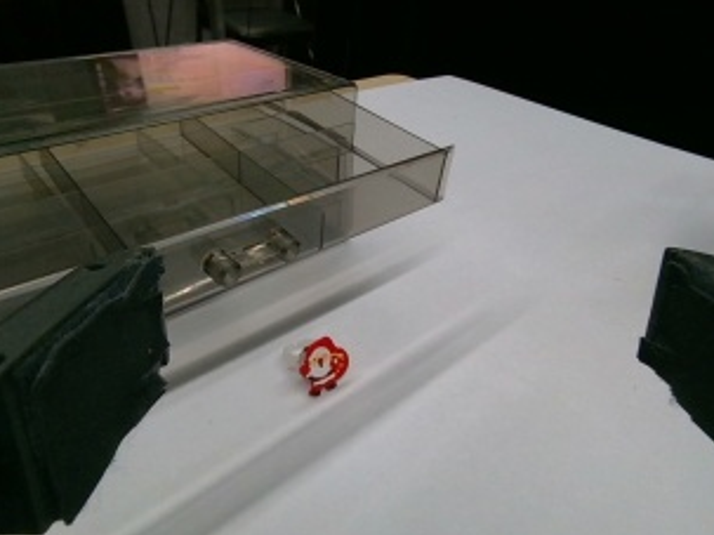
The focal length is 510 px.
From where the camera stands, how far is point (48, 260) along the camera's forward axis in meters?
0.202

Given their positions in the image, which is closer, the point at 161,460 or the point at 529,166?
the point at 161,460

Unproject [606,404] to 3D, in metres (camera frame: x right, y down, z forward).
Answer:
(0.119, 0.065, 0.240)

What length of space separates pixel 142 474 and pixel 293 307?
0.114 metres

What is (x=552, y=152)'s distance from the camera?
49.4 centimetres

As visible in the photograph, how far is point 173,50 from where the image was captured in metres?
0.330

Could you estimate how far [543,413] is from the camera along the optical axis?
0.234m

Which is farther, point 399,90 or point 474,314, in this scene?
point 399,90

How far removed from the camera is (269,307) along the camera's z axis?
0.935 feet

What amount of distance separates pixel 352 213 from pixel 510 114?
0.433 m

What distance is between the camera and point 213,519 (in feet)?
0.615

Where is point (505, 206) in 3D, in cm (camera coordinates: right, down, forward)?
(11.7, -4.8, 39.8)

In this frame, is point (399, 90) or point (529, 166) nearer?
point (529, 166)

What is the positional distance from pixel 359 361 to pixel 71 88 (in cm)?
20.4

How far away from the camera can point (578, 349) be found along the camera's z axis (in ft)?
0.886

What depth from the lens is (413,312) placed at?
28.9 centimetres

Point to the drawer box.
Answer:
[142, 180]

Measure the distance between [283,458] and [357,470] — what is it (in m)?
0.030
